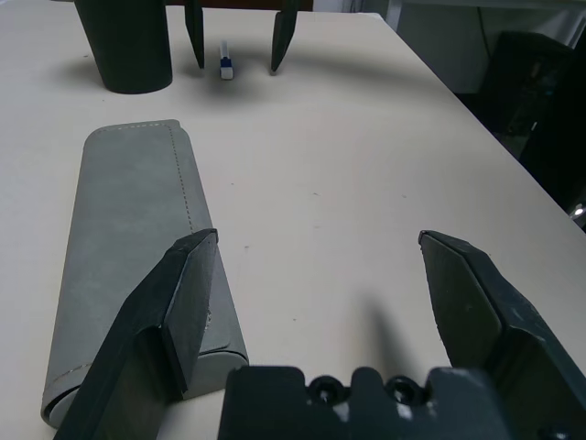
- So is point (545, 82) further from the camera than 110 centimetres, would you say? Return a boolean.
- true
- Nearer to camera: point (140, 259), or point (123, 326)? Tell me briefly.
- Point (123, 326) is nearer the lens.
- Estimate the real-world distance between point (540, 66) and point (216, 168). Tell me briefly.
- Just about 188.8 centimetres.
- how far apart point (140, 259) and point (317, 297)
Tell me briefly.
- Approximately 7.2 centimetres.
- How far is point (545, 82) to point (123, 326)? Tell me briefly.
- Roughly 206.2 centimetres in a straight line.
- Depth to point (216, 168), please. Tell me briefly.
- Depth: 22.3 centimetres.
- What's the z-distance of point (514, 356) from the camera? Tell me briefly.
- The depth is 7.4 centimetres.
